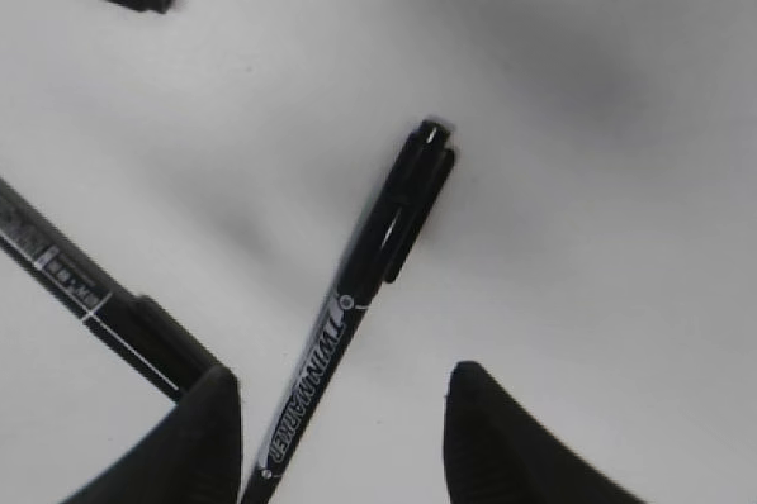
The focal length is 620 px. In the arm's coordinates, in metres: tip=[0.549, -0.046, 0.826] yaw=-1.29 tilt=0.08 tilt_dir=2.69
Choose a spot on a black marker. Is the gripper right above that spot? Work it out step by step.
Black marker: at (351, 318)
Where the gripper would land: (353, 297)
Error right in the image ≈ -0.001 m
Error up in the image ≈ -0.007 m
Image right, in the arm's axes = (cos(yaw), sin(yaw)) = (cos(-1.29), sin(-1.29)) = (0.277, -0.961)
Image up, in the arm's axes = (-sin(yaw), cos(yaw)) = (0.961, 0.277)
Move = error right × image right + error up × image up = -0.001 × (0.277, -0.961) + (-0.007) × (0.961, 0.277) = (-0.007, -0.001) m
Goal = tip + move = (0.549, -0.046) + (-0.007, -0.001) = (0.542, -0.047) m
Distance to move = √((-0.007)² + (-0.001)²) = 0.007 m
Lined up (within 0.02 m)? 0.007 < 0.02, so yes
